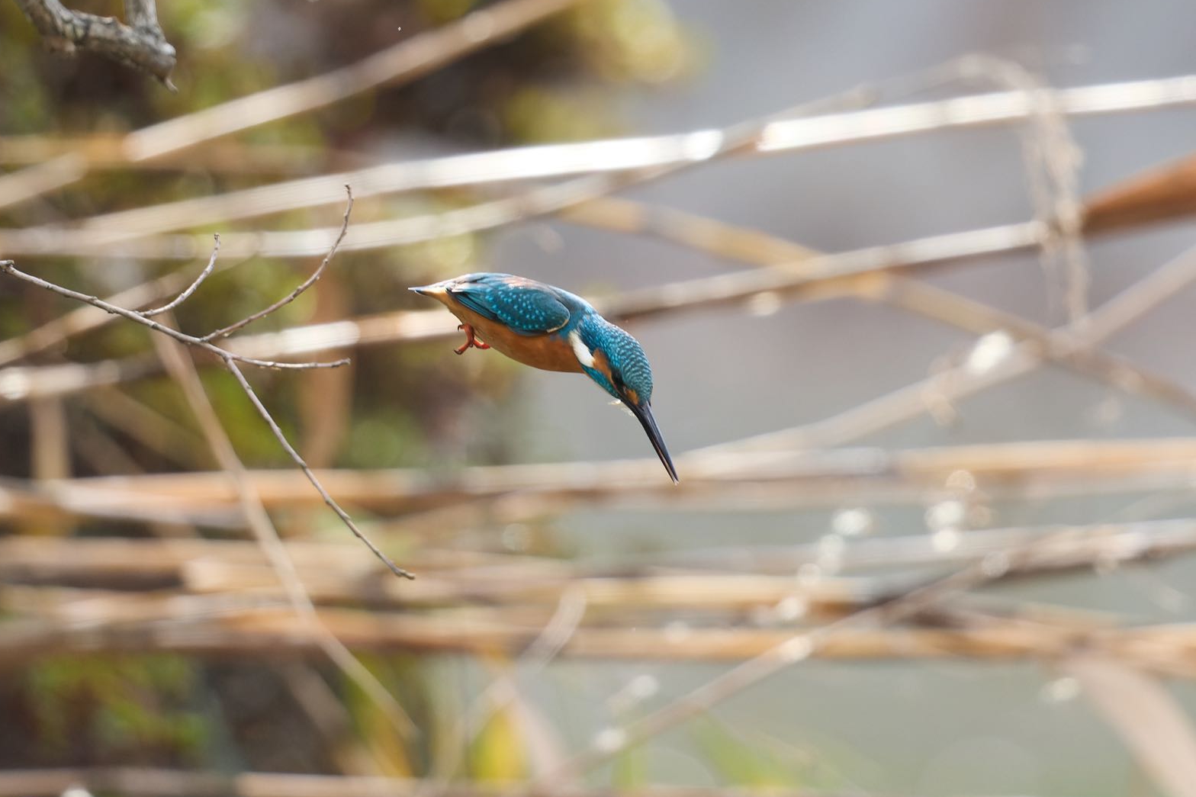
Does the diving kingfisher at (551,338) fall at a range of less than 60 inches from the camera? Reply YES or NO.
YES

